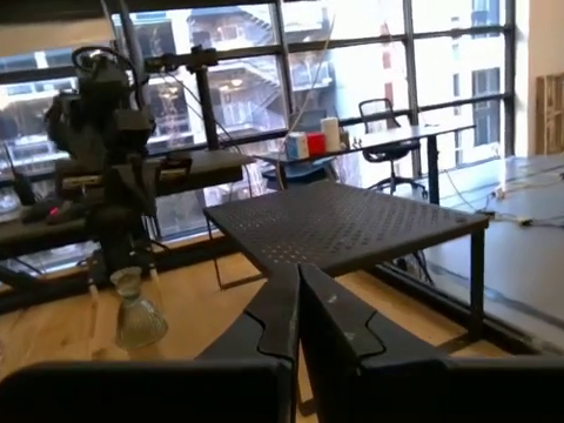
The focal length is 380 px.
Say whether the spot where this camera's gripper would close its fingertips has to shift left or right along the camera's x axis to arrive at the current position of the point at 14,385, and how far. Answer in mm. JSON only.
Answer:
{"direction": "left", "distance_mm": 31}

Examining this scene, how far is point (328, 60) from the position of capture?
356.8cm

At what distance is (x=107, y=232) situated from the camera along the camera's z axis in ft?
2.23

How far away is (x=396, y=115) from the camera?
3800 millimetres

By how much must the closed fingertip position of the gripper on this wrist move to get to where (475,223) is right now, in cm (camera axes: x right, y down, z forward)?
(17.3, -0.8, 25.4)

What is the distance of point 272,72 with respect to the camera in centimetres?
346.0

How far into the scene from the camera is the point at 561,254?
2382 mm

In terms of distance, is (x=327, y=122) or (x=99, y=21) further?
(x=99, y=21)

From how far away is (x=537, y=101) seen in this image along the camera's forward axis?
4.18 meters

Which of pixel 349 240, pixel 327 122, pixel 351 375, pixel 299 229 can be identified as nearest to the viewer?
pixel 351 375

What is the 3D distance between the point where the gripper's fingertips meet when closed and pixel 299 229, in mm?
307

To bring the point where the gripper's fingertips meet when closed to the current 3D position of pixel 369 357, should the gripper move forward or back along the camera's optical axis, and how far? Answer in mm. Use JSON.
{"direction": "back", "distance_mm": 51}

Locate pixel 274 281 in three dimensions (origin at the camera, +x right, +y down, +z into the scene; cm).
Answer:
(-0.2, 1.7, 9.2)

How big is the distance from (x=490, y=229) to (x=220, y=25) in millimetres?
2722

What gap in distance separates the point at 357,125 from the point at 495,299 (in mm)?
2158

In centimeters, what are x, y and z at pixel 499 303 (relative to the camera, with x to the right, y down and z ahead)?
(109.1, 46.3, 195.5)

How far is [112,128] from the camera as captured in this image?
500 mm

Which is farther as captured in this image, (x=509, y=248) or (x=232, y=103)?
(x=232, y=103)

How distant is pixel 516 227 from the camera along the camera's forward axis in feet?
9.46

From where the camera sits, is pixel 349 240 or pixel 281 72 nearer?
pixel 349 240

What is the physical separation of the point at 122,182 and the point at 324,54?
3.42 metres

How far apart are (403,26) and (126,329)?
4.00 metres

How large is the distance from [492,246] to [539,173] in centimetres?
194.9

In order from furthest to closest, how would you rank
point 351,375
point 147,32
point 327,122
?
point 147,32 > point 327,122 > point 351,375

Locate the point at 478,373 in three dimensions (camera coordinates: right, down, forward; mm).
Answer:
(18, 15, 36)

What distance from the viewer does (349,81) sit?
365.6 centimetres

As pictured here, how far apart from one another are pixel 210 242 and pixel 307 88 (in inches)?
119.23
